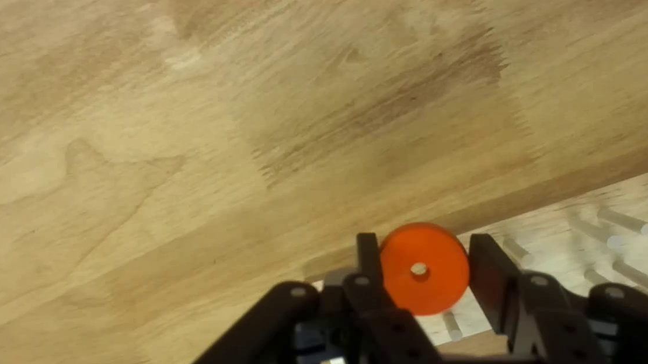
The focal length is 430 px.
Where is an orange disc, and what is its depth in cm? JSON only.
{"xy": [436, 251], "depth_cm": 16.3}
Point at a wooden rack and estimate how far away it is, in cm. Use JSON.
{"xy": [554, 233], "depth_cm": 22.1}
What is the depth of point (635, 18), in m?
0.205
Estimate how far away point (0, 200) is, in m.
0.238
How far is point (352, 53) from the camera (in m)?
0.214
